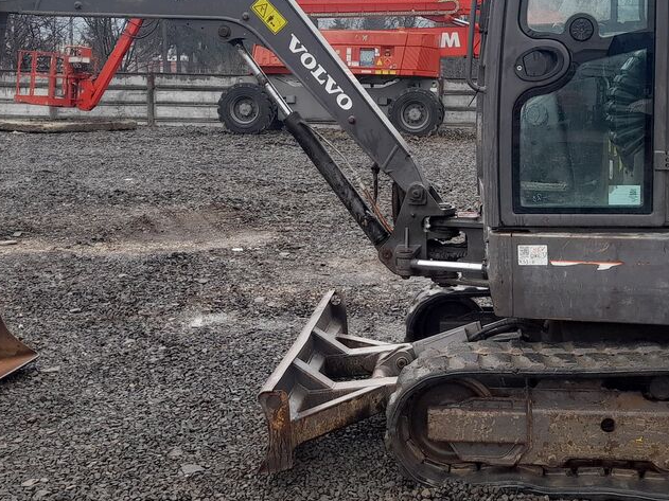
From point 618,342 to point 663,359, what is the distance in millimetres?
286

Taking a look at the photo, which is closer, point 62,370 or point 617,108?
point 617,108

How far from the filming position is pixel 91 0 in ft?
14.2

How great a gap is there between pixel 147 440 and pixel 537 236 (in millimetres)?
2049

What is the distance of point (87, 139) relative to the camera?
54.2 feet

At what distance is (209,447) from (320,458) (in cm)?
53

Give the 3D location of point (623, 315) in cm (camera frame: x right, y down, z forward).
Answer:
(115, 25, 345)

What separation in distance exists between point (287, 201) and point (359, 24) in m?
10.6

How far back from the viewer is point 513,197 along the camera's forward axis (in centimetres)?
353

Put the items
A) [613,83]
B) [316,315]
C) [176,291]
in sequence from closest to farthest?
[613,83] < [316,315] < [176,291]

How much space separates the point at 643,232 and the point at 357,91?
157 centimetres

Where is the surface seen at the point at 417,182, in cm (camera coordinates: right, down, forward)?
(41, -34, 428)

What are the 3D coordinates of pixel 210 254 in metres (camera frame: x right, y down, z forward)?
(-1.14, 0.03, 8.26)

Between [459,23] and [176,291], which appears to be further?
[459,23]

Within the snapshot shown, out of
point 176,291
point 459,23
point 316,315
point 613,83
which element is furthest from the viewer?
point 459,23

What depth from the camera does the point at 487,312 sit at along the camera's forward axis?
16.5 ft

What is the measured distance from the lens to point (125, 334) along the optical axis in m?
6.03

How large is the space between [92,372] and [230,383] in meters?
0.86

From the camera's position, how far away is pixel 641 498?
3.41 meters

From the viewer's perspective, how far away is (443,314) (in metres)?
5.20

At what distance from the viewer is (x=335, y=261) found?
26.7 ft

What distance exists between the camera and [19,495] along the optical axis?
3.74m

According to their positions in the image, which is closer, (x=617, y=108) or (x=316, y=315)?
(x=617, y=108)
